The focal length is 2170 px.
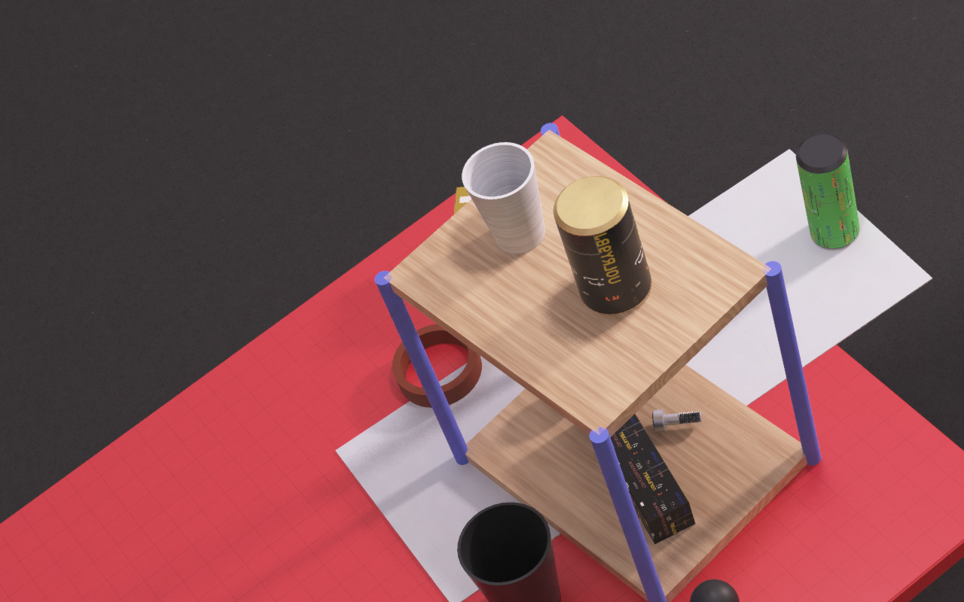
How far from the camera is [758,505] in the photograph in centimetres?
213.8

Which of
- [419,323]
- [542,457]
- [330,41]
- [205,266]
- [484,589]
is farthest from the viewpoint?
[330,41]

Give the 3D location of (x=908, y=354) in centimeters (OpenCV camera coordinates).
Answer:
(58.4, 7.3, 296.8)

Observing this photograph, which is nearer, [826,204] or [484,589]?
[484,589]

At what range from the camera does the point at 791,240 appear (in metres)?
2.343

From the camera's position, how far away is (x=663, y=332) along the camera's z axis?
1.917 meters

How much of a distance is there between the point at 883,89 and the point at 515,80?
58.5 centimetres

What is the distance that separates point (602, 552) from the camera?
2144mm

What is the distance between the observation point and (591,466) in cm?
220.9

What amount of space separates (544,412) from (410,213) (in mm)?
1121

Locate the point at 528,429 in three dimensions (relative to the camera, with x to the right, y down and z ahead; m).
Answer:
(0.048, 0.133, 2.255)

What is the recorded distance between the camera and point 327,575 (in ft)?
7.303

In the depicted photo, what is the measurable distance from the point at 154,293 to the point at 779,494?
1.467 meters

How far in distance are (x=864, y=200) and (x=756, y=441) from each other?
1.047m

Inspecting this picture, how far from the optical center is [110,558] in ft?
7.559

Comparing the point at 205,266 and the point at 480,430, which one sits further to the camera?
the point at 205,266

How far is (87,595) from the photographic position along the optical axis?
2.282 metres

